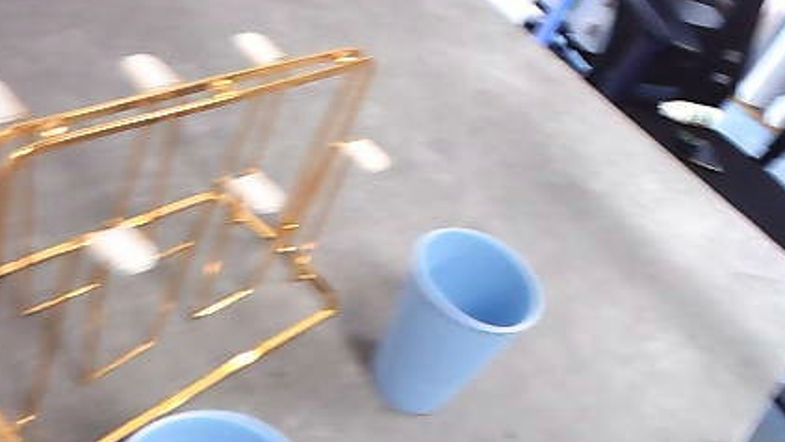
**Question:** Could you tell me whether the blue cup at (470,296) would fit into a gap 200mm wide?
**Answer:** yep

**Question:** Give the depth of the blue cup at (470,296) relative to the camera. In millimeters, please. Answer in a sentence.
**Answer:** The camera sees the blue cup at (470,296) at a depth of 547mm.

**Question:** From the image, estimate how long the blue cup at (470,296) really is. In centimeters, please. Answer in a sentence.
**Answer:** The longest visible dimension of the blue cup at (470,296) is 12cm.

